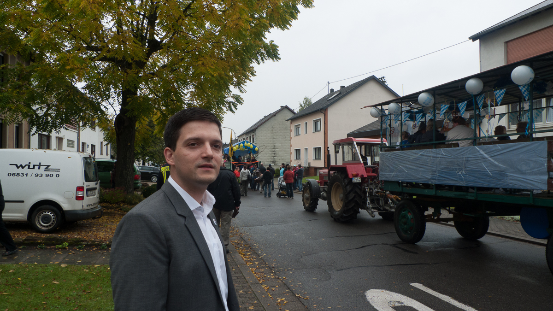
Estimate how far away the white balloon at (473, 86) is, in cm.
627.3
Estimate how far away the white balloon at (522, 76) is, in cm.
526.6
